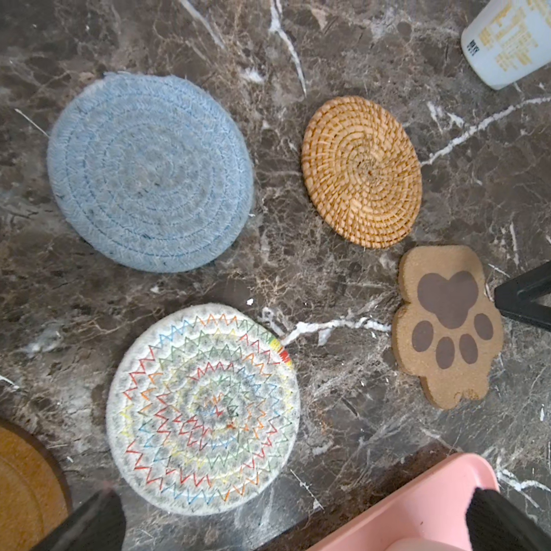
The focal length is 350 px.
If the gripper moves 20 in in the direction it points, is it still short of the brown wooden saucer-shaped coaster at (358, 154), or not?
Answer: No
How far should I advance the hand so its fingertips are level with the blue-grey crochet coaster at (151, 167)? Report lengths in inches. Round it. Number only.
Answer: 6
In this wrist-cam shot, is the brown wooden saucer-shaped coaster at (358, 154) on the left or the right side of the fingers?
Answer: right
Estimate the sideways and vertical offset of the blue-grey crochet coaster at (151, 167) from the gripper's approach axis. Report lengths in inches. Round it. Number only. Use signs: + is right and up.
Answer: [-3, 3]
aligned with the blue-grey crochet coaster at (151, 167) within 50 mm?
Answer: No
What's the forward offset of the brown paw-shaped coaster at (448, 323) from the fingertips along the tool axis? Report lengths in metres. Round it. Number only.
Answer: 0.18
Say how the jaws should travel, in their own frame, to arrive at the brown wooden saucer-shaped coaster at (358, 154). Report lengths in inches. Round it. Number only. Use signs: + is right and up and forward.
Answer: [2, 3, 8]
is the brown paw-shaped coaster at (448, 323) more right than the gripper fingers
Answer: Yes
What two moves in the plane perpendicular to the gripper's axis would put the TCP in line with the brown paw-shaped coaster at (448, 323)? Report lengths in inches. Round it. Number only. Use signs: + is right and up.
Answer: [5, -2]
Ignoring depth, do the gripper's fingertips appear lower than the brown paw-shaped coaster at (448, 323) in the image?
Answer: Yes
